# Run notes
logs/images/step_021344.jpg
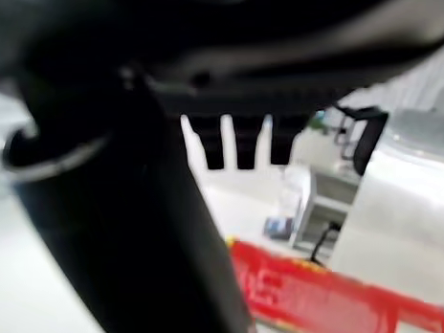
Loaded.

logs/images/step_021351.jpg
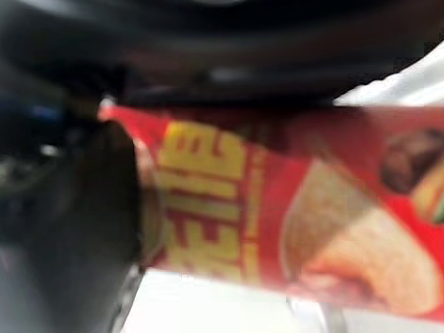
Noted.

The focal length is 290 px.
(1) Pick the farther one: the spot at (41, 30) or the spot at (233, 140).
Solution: spot at (233, 140)
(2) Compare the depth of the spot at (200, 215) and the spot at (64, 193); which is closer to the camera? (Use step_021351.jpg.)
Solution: spot at (64, 193)
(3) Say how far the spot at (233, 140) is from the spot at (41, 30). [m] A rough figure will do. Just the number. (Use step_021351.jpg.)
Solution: 0.05
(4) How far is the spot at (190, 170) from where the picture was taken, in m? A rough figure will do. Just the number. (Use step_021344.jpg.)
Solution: 0.08
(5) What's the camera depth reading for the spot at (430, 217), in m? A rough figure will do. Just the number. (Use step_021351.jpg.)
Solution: 0.07
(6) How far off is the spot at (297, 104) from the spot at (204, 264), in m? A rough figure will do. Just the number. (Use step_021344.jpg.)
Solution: 0.05
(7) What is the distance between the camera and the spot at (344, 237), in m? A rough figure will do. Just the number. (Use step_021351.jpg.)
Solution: 0.08
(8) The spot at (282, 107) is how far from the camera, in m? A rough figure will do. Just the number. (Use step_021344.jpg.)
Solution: 0.08
